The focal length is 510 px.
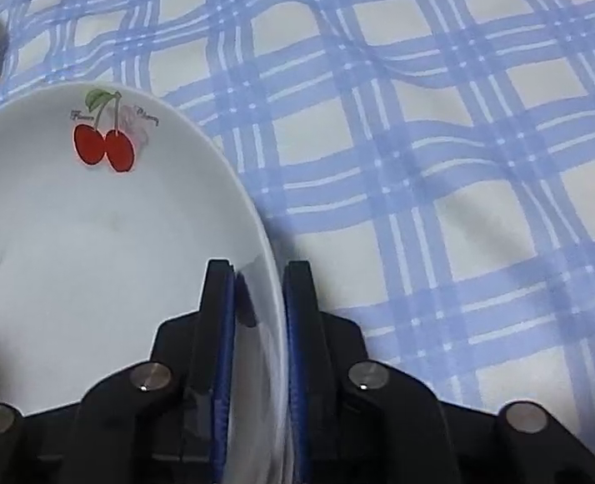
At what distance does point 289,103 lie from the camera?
0.640 feet

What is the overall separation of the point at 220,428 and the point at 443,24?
0.608 ft

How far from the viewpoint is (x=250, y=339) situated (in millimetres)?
119

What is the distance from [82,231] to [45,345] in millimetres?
44

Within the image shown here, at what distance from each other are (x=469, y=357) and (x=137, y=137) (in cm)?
12.2

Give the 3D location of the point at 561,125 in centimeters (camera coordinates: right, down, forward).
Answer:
(9.7, -3.8, 16.7)

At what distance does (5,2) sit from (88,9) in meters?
0.100

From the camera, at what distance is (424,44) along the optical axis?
19.6 cm

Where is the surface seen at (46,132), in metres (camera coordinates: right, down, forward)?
(-0.090, -0.037, 0.166)

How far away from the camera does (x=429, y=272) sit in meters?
0.161

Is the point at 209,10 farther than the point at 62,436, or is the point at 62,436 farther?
the point at 209,10

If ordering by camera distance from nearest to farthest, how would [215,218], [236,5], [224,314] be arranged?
1. [224,314]
2. [215,218]
3. [236,5]

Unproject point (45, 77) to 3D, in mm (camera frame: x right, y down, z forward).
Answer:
(-137, -86, 245)

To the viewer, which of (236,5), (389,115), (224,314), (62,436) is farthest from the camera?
(236,5)

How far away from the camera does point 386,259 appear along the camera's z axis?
0.546ft

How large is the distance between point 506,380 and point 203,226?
100 mm

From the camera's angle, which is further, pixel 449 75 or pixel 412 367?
pixel 449 75

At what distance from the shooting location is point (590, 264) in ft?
0.473

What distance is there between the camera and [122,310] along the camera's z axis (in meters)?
0.159

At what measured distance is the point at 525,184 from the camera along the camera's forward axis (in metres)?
0.161

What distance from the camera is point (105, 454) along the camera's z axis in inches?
2.56

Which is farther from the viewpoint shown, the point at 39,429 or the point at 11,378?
the point at 11,378

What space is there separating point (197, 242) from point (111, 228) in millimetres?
39
